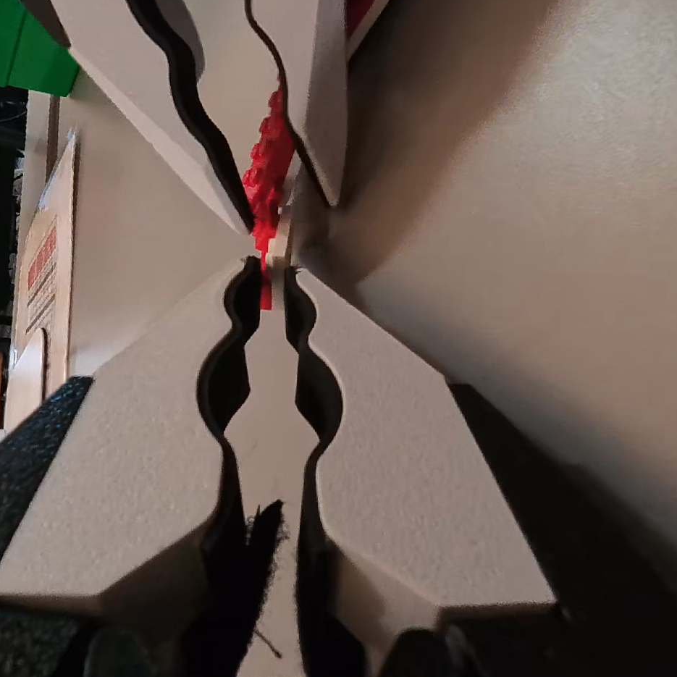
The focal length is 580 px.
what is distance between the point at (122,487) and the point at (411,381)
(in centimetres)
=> 4.8 centimetres
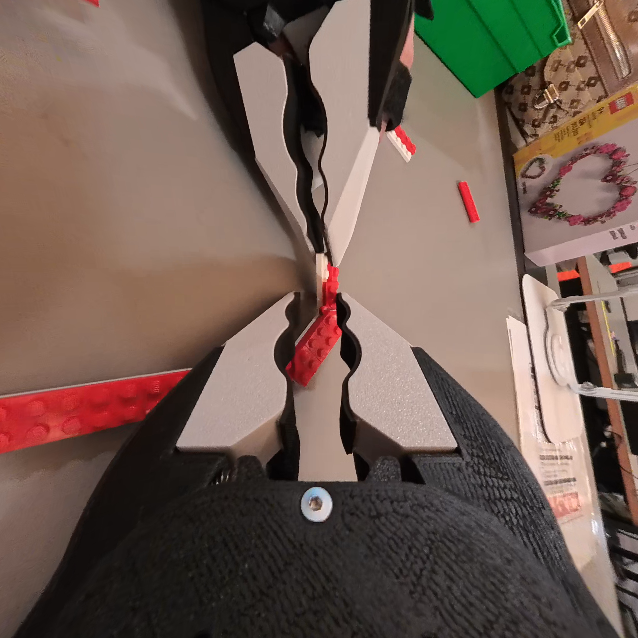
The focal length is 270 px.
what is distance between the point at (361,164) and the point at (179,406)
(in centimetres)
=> 11.8 centimetres
